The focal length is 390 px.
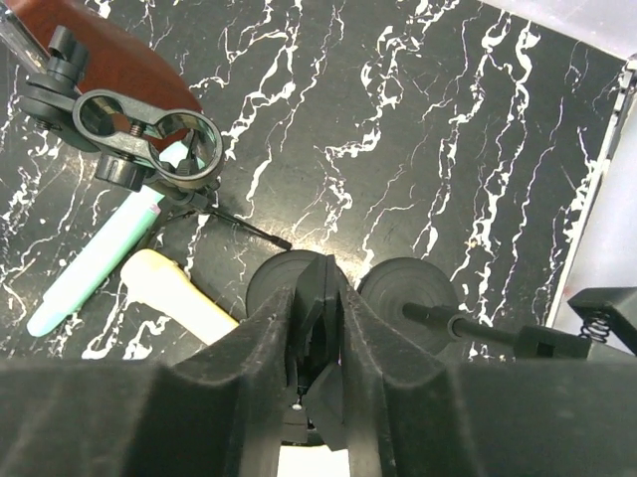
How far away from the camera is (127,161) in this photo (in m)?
0.148

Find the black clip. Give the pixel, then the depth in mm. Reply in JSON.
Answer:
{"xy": [323, 266], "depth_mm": 134}

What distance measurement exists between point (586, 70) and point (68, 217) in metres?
0.600

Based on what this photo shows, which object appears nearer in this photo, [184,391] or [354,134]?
[184,391]

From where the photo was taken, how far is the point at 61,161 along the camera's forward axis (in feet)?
1.342

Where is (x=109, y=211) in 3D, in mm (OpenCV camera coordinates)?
(-220, -33, 407)

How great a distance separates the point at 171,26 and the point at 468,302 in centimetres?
44.3

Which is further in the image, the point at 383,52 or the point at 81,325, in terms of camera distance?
the point at 383,52

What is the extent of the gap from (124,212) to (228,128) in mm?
138

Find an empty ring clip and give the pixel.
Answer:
(149,134)

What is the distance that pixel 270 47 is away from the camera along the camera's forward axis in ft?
1.412

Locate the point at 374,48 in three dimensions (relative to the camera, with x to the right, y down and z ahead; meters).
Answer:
(0.063, -0.219, 0.436)

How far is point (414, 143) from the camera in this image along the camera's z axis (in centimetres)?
42.9

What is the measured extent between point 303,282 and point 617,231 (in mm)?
428

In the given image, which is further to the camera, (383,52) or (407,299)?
(383,52)

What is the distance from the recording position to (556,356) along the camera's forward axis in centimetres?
14.8

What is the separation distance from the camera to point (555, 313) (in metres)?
0.422

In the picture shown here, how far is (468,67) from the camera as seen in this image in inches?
17.32

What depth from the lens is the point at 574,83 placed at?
0.445 m
